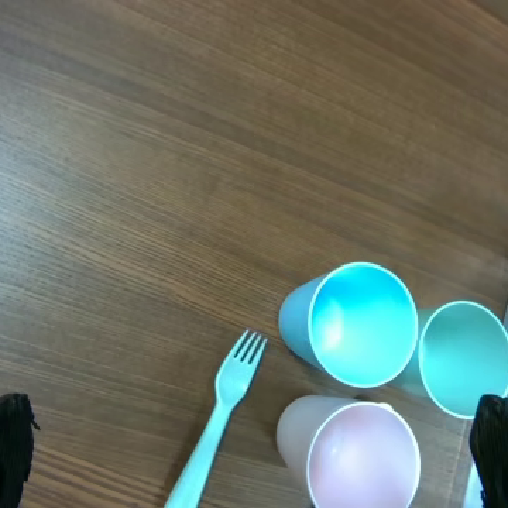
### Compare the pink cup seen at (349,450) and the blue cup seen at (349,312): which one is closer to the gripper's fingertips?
the pink cup

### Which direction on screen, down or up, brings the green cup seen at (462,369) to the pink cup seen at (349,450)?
down

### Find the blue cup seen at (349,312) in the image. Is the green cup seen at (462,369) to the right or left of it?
right

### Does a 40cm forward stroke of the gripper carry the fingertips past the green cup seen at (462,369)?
yes

